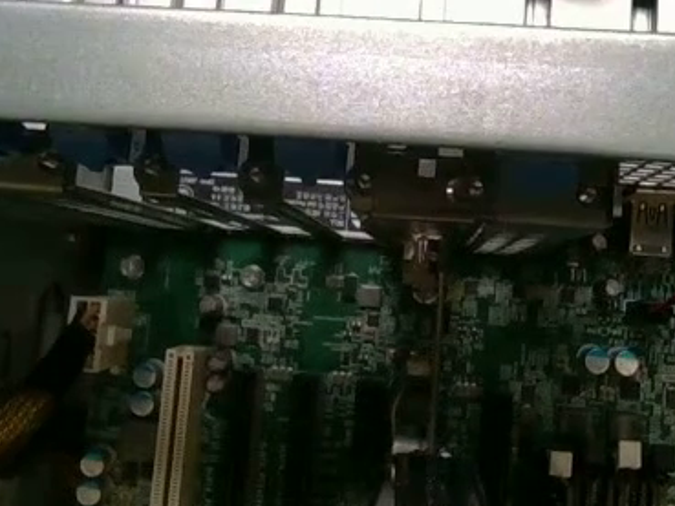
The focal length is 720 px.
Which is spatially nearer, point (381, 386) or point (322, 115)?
point (322, 115)

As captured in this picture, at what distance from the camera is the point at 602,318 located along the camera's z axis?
0.764 feet

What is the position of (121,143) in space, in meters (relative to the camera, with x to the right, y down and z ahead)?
(-0.039, -0.020, 0.133)

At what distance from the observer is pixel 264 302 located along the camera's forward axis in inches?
9.69

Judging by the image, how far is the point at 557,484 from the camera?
0.218 m

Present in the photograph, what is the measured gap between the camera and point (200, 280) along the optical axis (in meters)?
0.249

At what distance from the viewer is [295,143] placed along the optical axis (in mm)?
123

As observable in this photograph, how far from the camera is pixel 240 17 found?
94 mm

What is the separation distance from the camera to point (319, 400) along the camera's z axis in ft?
0.792

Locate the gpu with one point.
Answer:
[428,362]

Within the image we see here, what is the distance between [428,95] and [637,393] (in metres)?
0.176

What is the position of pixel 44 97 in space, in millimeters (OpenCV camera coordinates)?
(-39, -21, 97)

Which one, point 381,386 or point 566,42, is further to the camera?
point 381,386

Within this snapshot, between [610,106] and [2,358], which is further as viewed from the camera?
[2,358]

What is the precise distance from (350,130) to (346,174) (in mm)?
40

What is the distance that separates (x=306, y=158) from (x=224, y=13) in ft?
0.117

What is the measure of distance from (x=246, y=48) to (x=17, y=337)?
161 mm

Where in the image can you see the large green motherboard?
(674,399)

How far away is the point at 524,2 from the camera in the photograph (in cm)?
26.1
